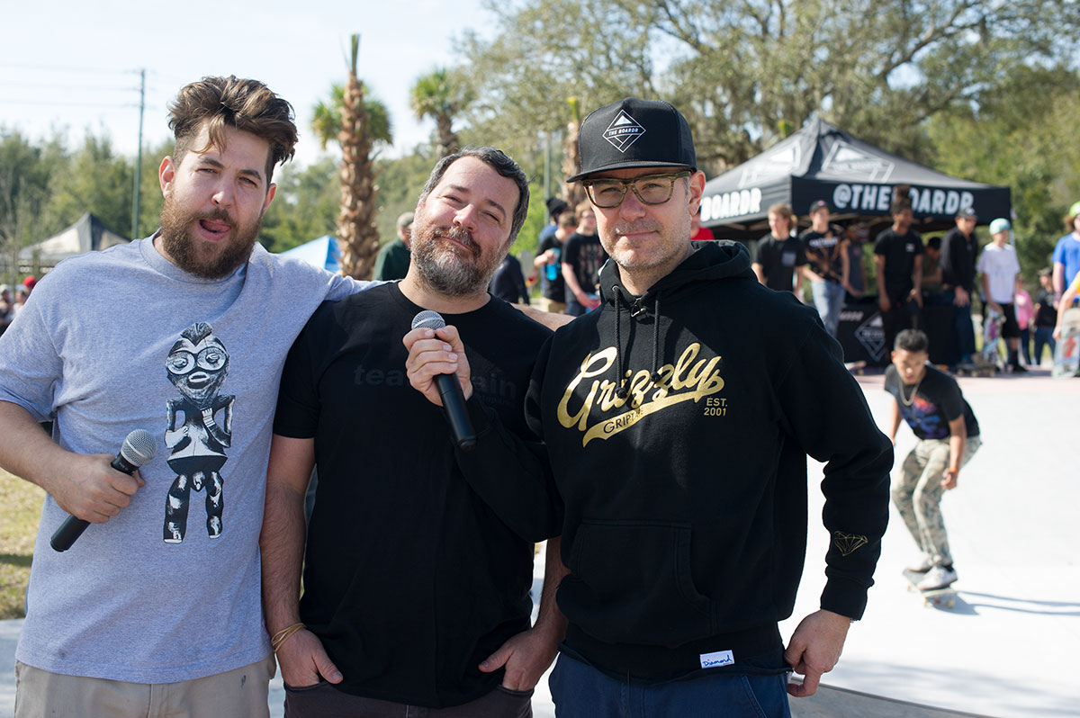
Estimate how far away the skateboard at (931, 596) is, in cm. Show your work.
Edges: (902, 575), (956, 599)
Actual span ≈ 37.3 cm
Span in the image = √((956 - 902)² + (599 - 575)²) = 59 px
Focal length ≈ 840 px
Depth = focal length · actual span / span in the image = 840 · 37.3 / 59 = 531.1 cm
